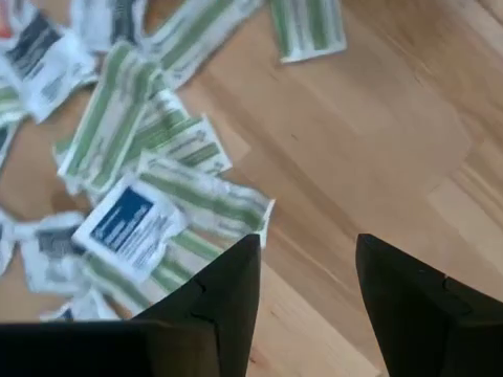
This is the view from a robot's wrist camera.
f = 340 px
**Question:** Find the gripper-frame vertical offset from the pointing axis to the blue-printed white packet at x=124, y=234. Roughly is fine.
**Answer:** For the arm to point straight at the blue-printed white packet at x=124, y=234, its up/down shift in the gripper's frame is 0.04 metres down.

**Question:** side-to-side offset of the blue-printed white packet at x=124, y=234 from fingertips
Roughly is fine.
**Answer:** For the blue-printed white packet at x=124, y=234: 0.10 metres to the left.

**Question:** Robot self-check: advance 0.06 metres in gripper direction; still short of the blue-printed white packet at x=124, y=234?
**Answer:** Yep.

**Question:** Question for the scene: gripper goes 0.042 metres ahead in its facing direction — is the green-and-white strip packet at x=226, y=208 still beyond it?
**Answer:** Yep.

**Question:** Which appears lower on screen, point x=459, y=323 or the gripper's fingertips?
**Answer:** Point x=459, y=323 is lower in the picture.

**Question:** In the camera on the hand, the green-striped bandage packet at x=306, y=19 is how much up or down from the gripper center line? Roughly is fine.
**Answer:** Around 0.08 metres up, I think.

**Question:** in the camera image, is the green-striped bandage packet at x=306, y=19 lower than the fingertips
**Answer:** Nope.

